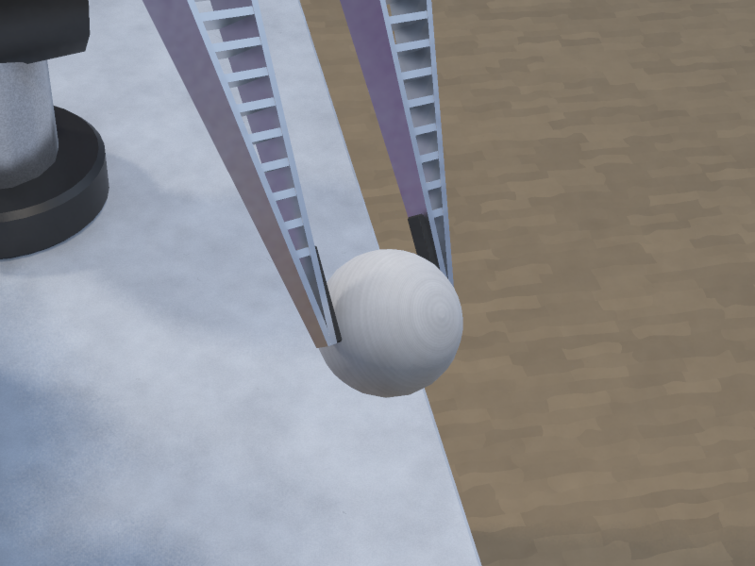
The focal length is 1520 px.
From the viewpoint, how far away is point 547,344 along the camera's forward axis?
2249mm

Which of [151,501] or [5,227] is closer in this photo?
[151,501]

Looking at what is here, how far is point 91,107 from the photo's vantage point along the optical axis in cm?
109.7

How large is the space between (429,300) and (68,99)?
736 millimetres

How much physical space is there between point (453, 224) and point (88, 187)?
61.05 inches

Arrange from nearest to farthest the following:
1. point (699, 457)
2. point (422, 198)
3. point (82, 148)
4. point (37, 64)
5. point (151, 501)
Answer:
point (422, 198), point (151, 501), point (37, 64), point (82, 148), point (699, 457)

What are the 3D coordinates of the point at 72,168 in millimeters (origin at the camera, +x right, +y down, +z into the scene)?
(-195, -73, 973)

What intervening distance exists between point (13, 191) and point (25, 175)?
13 mm

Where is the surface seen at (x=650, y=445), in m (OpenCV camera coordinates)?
(0.374, 0.223, 2.085)

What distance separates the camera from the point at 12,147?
940 mm

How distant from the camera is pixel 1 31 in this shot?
34.60 inches

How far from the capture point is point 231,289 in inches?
36.79

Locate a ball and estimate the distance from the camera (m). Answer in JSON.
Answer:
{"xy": [393, 323], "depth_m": 0.418}

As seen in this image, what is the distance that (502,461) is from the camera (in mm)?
2056

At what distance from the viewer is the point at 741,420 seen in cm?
212.8

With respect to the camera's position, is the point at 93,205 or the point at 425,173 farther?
the point at 93,205

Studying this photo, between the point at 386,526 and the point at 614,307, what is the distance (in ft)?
5.187

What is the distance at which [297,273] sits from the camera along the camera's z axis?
413 mm
